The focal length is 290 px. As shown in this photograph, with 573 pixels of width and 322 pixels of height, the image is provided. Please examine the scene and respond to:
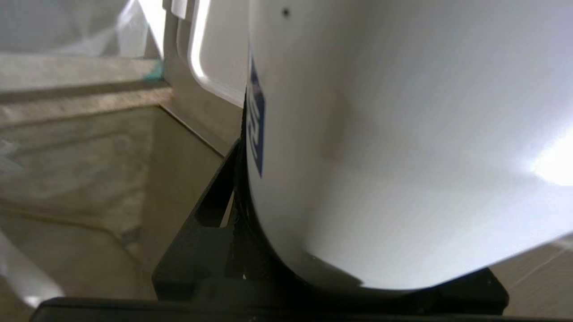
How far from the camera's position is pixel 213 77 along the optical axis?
0.828ft

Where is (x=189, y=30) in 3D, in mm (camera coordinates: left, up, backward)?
(83, 110, -241)

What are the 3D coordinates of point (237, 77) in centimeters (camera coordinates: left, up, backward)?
(4.3, 7.1, -24.3)

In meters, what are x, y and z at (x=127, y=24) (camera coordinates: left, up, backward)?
(0.134, 0.114, -0.239)

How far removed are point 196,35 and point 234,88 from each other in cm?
5.3

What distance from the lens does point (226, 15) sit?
0.223 metres

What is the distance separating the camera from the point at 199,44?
0.243m

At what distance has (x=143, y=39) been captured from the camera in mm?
253

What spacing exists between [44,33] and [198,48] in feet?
0.353

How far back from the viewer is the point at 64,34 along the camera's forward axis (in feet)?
0.706

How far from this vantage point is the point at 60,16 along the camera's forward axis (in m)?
0.209

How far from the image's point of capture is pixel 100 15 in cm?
22.5

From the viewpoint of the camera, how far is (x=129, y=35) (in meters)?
0.245

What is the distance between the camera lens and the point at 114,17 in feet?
0.758
